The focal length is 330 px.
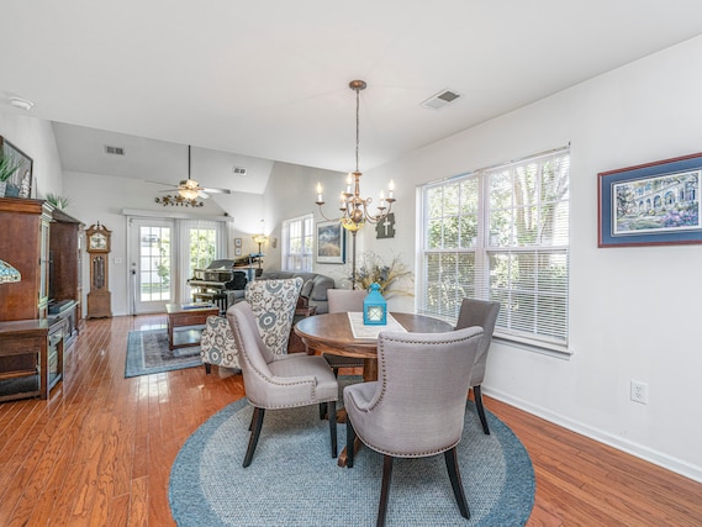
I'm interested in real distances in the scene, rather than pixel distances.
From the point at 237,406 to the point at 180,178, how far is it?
20.4ft

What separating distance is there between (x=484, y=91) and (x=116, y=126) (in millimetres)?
3363

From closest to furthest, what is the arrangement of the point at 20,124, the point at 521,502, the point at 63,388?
the point at 521,502 < the point at 63,388 < the point at 20,124

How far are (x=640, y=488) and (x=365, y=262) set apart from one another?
3.47 meters

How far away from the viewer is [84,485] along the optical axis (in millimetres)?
1773

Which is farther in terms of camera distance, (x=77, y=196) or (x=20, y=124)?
(x=77, y=196)

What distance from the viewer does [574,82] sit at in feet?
7.74

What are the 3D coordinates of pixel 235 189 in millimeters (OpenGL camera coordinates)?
(-2866, 1831, -8224)

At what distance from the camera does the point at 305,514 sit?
1.58 meters

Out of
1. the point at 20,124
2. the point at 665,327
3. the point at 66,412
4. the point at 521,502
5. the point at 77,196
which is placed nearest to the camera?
the point at 521,502

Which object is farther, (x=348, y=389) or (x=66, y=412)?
(x=66, y=412)

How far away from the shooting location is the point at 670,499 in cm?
171

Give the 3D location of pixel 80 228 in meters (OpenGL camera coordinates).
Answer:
(-4.72, 0.60, -5.83)

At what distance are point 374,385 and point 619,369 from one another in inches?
66.3

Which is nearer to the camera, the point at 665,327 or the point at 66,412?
the point at 665,327

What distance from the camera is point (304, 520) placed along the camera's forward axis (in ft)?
5.06

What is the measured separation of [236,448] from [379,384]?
128 centimetres

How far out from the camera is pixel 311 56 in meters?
2.09

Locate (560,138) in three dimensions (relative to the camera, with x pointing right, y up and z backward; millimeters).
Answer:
(1598, 948, -2506)

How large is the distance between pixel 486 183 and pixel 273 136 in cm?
220

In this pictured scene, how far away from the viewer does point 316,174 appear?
6366 mm

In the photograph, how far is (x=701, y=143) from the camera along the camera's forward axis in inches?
73.3

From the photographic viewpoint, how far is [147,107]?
2.84 m
